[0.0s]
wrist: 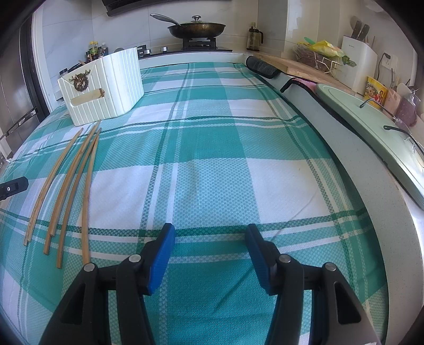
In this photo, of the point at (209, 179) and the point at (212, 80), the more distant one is the point at (212, 80).
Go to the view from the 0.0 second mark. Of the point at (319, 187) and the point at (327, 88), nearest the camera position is the point at (319, 187).
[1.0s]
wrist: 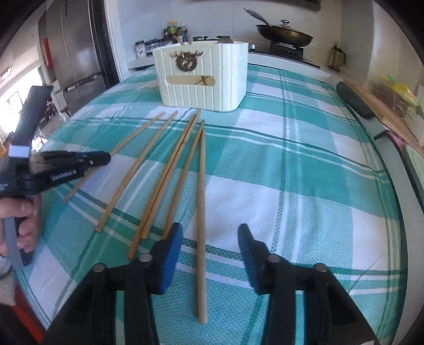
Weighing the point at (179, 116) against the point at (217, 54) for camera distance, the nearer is the point at (217, 54).
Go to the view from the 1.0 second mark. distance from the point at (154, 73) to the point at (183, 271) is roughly sixty-seven centimetres
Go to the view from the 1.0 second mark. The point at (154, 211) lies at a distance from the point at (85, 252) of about nine centimetres.
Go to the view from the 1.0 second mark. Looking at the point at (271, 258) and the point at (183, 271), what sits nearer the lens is the point at (271, 258).
